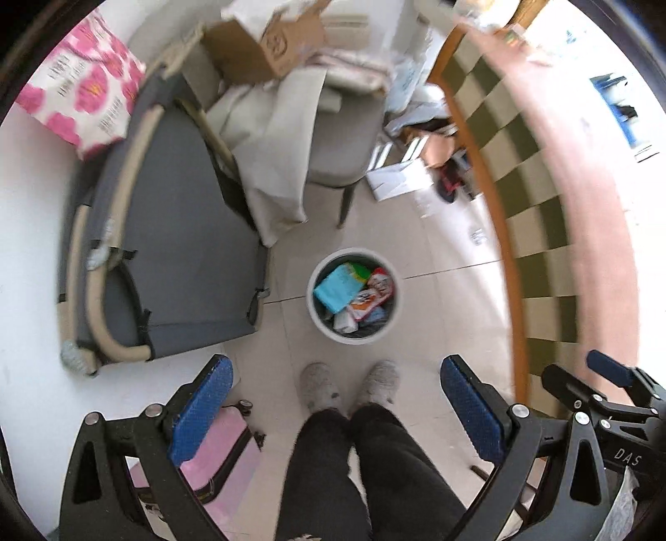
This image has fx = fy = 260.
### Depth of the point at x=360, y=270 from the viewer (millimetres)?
697

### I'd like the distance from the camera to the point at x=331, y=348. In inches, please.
34.7

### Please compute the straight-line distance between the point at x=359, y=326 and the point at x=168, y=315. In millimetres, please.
505

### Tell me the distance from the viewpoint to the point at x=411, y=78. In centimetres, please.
54.7

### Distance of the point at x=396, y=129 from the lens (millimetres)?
879

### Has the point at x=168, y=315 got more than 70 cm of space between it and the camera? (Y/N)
N.

